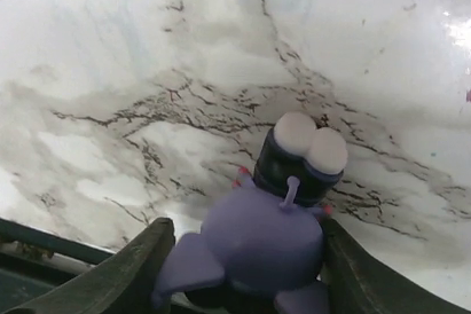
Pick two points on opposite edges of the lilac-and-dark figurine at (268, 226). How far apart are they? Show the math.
True size ≈ 5.1 cm
Endpoints: (250, 296), (299, 114)
Size in pixels = √((299 − 250)² + (296 − 114)²) = 188 px
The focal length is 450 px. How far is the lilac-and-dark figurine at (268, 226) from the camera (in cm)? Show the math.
Distance = focal length × true size ÷ size in pixels = 450 × 5.1 ÷ 188 = 12.2 cm
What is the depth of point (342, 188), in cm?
14.1
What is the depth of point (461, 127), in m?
0.121
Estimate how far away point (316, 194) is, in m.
0.125
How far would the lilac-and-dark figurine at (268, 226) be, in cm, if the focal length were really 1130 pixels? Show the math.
Distance = focal length × true size ÷ size in pixels = 1130 × 5.1 ÷ 188 = 30.7 cm
